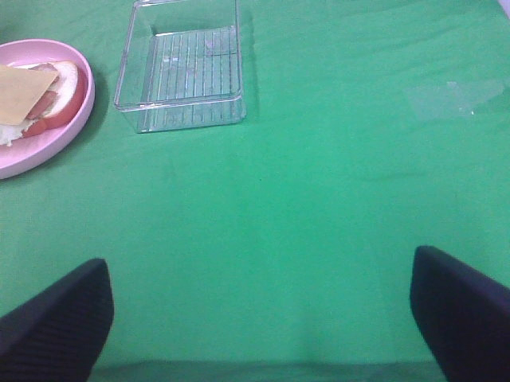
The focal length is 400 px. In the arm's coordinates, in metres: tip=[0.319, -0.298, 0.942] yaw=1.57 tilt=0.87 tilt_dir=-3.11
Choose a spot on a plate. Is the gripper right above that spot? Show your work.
Plate: at (27, 153)
Where the gripper would land: (257, 351)
Offset right in the image ≈ -0.244 m
Offset up in the image ≈ 0.198 m
Image right, in the arm's axes = (cos(yaw), sin(yaw)) = (cos(1.57), sin(1.57)) = (0.001, 1.000)
Image up, in the arm's axes = (-sin(yaw), cos(yaw)) = (-1.000, 0.001)
Move = offset right · image right + offset up · image up = -0.244 · (0.001, 1.000) + 0.198 · (-1.000, 0.001) = (-0.198, -0.244) m
Goal = tip + move = (0.319, -0.298) + (-0.198, -0.244) = (0.121, -0.542) m
Length of the move = √((-0.198)² + (-0.244)²) = 0.314 m
Lined up (within 0.02 m)? 0.314 ≥ 0.02, so no
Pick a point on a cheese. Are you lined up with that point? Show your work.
Cheese: at (21, 85)
Where the gripper would land: (257, 351)
Offset right in the image ≈ -0.262 m
Offset up in the image ≈ 0.276 m
Image right, in the arm's axes = (cos(yaw), sin(yaw)) = (cos(1.57), sin(1.57)) = (0.001, 1.000)
Image up, in the arm's axes = (-sin(yaw), cos(yaw)) = (-1.000, 0.001)
Move = offset right · image right + offset up · image up = -0.262 · (0.001, 1.000) + 0.276 · (-1.000, 0.001) = (-0.276, -0.262) m
Goal = tip + move = (0.319, -0.298) + (-0.276, -0.262) = (0.043, -0.560) m
Length of the move = √((-0.276)² + (-0.262)²) = 0.381 m
Lined up (within 0.02 m)? 0.381 ≥ 0.02, so no
